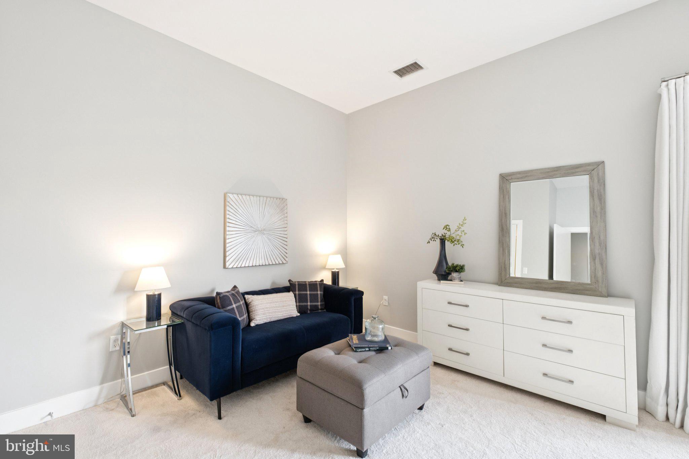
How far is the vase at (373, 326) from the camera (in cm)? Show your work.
Opposite edges: (374, 315), (374, 341)
Physical size: about 20.5 cm
Size in pixels = 341 - 315 = 26 px
Focal length: about 290 px
Distance from the camera = focal length * physical size / size in pixels = 290 * 20.5 / 26 = 228.7 cm
